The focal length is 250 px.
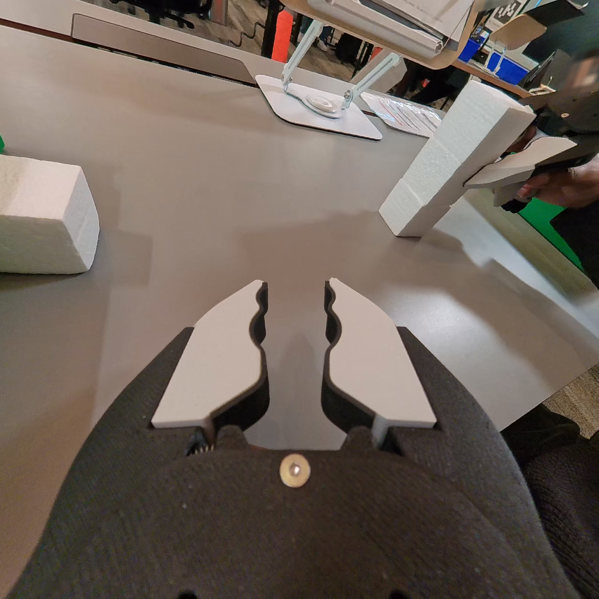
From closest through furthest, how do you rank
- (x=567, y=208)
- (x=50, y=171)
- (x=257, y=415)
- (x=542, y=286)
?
(x=257, y=415) < (x=50, y=171) < (x=567, y=208) < (x=542, y=286)

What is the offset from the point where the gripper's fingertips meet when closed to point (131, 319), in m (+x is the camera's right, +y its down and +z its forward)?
(-0.107, 0.022, 0.018)

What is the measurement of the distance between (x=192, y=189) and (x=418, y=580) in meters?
0.287

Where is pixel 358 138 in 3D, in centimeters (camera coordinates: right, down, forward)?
(10.9, -29.5, 46.0)

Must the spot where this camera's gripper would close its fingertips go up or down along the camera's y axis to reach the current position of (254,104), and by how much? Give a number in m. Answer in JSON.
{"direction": "up", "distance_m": 0.298}

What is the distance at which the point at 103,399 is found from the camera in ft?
0.445

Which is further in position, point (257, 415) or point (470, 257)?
point (470, 257)

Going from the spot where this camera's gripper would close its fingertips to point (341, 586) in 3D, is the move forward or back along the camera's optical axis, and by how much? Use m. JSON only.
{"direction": "back", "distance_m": 0.107}

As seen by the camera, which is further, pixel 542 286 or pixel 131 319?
pixel 542 286

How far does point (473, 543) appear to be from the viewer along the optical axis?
1.62 inches

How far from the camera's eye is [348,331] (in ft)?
0.297

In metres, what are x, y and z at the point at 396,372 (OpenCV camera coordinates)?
(0.029, 0.022, 0.075)

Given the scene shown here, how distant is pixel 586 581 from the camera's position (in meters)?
0.153

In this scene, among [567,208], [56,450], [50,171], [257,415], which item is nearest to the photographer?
[257,415]

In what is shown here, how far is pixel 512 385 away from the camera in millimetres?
237

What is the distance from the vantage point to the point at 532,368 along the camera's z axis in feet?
0.849

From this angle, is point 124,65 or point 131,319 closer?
point 131,319

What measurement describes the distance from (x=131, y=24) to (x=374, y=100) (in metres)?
0.507

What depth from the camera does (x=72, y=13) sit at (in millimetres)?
372

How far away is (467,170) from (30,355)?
369 mm

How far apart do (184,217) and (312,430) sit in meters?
0.202

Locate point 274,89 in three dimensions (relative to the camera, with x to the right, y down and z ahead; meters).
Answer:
(-0.045, -0.375, 0.449)

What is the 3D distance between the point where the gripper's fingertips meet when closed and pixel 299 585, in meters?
0.119

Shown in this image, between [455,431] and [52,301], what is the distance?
0.213m

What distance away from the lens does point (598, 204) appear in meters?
0.294

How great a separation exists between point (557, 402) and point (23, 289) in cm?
191.4

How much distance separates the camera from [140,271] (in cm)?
18.3
